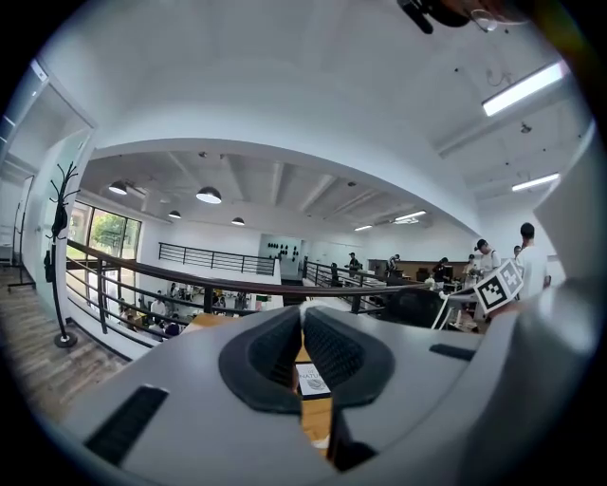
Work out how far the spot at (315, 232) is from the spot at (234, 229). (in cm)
371.0cm
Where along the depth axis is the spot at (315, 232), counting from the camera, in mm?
6702mm
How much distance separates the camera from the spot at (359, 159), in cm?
132.2cm
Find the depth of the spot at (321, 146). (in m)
1.214m
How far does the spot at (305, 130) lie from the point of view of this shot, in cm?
119.4cm
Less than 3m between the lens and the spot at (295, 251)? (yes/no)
no
